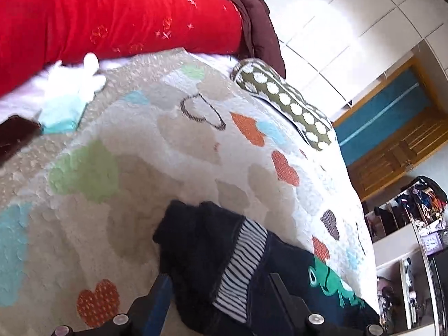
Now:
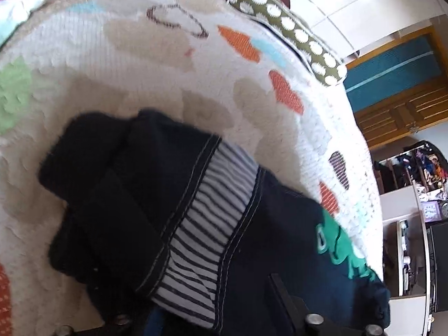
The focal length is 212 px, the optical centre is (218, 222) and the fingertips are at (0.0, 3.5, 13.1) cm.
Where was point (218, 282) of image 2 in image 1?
[247, 299]
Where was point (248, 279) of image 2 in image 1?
[265, 299]
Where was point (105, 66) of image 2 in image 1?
[165, 160]
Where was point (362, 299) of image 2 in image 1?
[353, 324]
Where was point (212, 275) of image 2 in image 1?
[243, 295]
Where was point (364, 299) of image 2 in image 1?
[355, 324]
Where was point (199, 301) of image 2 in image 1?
[237, 307]
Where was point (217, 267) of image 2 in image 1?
[246, 291]
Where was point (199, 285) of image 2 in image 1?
[236, 299]
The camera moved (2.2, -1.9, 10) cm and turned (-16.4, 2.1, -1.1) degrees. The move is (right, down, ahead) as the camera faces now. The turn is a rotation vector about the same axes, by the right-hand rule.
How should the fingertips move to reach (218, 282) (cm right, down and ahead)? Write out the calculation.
In image 1: (247, 299)
Lens distortion: too large to triangulate
Depth ≈ 12.5 cm
Right of the camera ≈ 0.0 cm
Down from the camera ≈ 3.7 cm
From the fingertips = (right, down, depth) - fingertips = (0.0, 3.7, 12.5) - (0.0, 3.5, 13.1) = (0.0, 0.2, -0.6) cm
Is that point where the fingertips would close? yes
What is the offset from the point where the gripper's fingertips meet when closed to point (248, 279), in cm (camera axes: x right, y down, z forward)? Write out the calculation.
In image 1: (265, 299)
Lens distortion: too large to triangulate
Depth ≈ 14.0 cm
Right of the camera = (x - centre x) * depth / focal length = (248 - 218) * 14.0 / 212 = 2.0 cm
Down from the camera = (y - centre y) * depth / focal length = (279 - 222) * 14.0 / 212 = 3.8 cm
From the fingertips = (right, down, depth) - fingertips = (2.0, 3.8, 14.0) - (0.0, 3.5, 13.1) = (2.0, 0.3, 0.9) cm
Is that point where the fingertips would close? maybe
